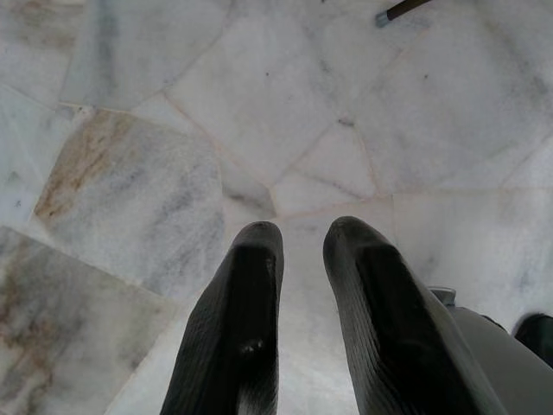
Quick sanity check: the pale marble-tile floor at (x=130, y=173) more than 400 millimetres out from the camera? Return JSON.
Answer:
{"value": true}
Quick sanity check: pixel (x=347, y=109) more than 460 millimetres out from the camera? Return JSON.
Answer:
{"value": true}
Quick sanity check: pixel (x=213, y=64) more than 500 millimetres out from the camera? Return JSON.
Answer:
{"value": true}
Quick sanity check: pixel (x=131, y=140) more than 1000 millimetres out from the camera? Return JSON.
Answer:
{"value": false}
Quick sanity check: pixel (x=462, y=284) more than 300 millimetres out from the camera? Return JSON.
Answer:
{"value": true}
